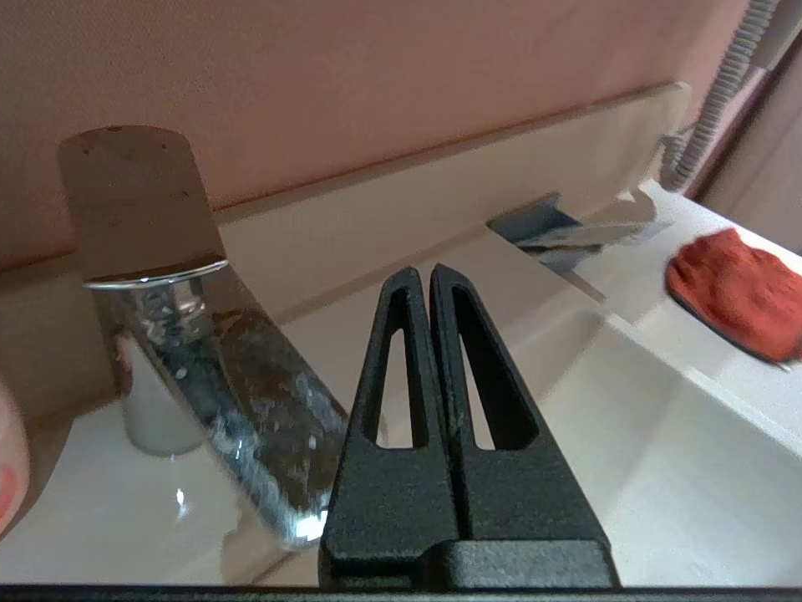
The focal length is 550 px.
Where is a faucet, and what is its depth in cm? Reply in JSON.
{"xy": [221, 387], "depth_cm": 16.6}
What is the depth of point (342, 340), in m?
0.363
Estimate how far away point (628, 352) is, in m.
0.383
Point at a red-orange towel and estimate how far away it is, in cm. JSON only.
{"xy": [730, 281], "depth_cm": 48.4}
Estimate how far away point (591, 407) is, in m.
0.398
